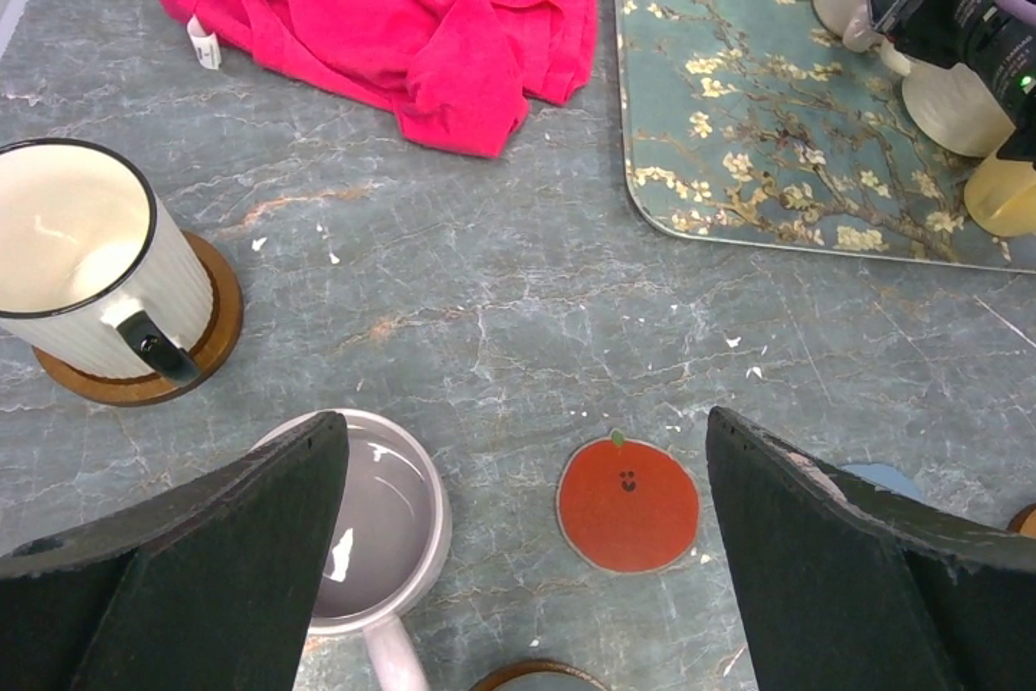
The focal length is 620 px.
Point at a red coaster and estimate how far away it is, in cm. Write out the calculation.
Position in the image: (626, 495)
Edges: (557, 506), (698, 506)
Span in pixels = 698 - 557 = 141 px
Actual span ~ 8.7 cm
Depth = focal length * actual span / span in pixels = 620 * 8.7 / 141 = 38.3 cm
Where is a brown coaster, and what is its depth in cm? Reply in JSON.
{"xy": [130, 387], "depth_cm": 33.2}
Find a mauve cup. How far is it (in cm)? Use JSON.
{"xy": [393, 521], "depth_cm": 33.9}
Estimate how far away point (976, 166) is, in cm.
50.8
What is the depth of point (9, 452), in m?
0.325
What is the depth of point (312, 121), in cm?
42.6
